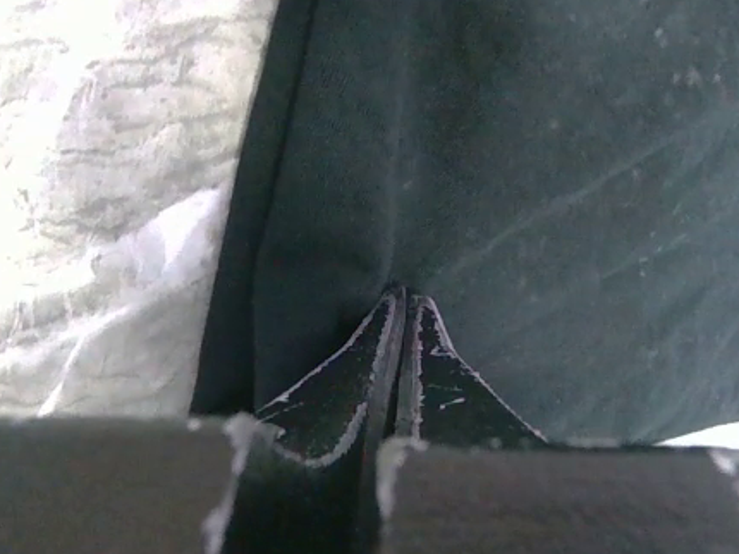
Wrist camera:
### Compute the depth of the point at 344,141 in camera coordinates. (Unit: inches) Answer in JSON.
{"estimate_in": 5.2}

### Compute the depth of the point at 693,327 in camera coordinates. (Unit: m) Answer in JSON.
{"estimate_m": 0.241}

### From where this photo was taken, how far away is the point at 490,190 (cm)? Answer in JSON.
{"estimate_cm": 15.9}

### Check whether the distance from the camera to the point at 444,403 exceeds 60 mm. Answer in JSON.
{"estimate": true}

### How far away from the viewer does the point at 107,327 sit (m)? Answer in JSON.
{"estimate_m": 0.123}

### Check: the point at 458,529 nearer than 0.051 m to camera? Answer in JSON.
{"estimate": true}

